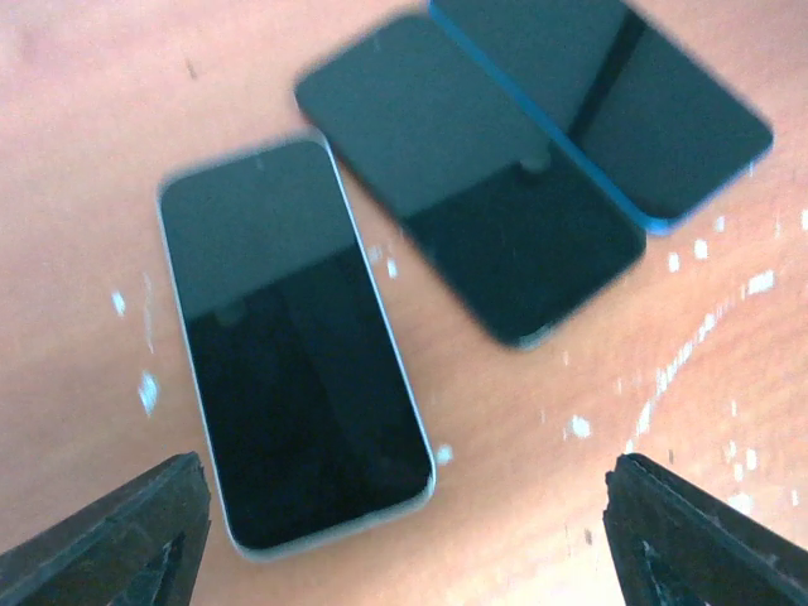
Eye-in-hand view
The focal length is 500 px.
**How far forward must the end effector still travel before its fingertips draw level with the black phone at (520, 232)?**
0.109 metres

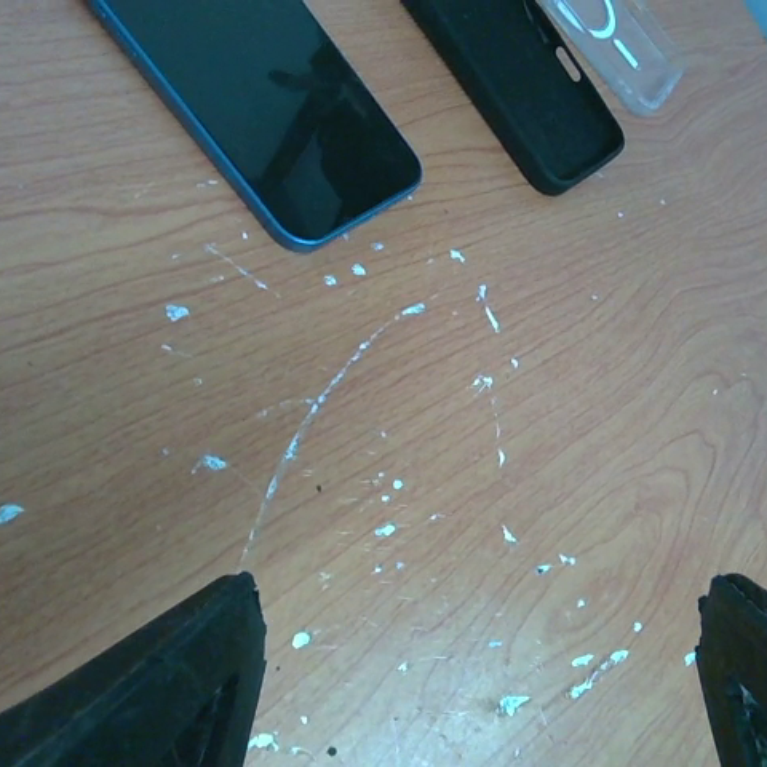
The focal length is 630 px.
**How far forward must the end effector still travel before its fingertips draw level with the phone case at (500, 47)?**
0.262 metres

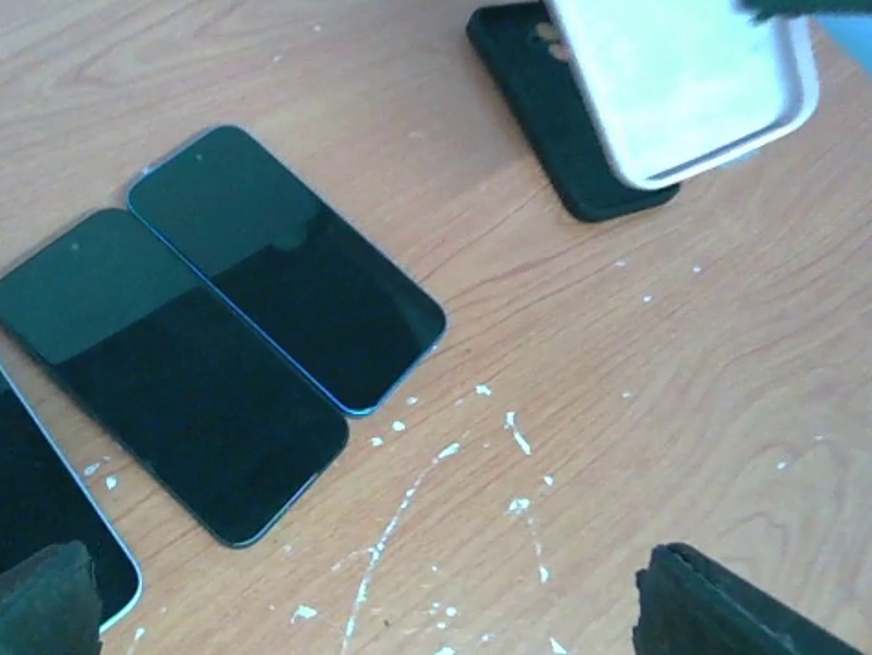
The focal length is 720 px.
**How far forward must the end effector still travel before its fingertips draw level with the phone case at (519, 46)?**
0.391 metres

